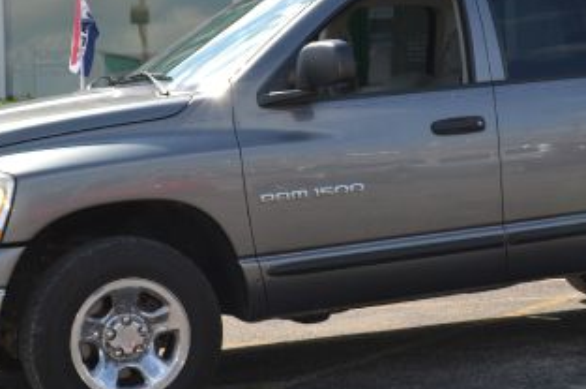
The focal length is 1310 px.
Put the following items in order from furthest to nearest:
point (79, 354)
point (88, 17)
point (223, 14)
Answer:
1. point (88, 17)
2. point (223, 14)
3. point (79, 354)

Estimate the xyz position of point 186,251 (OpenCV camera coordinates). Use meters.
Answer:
(-0.46, 0.25, 5.75)

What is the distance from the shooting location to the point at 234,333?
786 cm

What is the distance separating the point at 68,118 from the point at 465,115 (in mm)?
1759

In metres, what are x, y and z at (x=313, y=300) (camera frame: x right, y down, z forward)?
(0.09, 0.46, 5.70)

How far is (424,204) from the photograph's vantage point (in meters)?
5.78

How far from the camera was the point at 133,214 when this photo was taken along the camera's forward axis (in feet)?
18.3

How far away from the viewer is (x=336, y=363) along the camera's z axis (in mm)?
6692

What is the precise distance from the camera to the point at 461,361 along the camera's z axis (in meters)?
6.51

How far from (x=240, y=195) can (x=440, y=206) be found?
936 millimetres

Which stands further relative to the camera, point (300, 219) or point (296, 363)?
point (296, 363)

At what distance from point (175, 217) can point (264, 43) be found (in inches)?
33.7

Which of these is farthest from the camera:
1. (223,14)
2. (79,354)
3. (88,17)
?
(88,17)

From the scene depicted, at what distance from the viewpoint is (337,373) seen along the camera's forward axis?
21.1 ft

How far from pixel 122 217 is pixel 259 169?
0.62 m

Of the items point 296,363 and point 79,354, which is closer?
point 79,354

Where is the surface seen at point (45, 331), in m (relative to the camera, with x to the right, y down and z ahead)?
(-0.95, 0.53, 5.15)

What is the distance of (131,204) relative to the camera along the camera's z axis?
5.43 meters

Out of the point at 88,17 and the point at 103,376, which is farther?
the point at 88,17

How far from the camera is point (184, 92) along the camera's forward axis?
5709mm

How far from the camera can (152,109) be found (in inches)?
215

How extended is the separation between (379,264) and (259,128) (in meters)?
0.81

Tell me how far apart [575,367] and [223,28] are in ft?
7.68
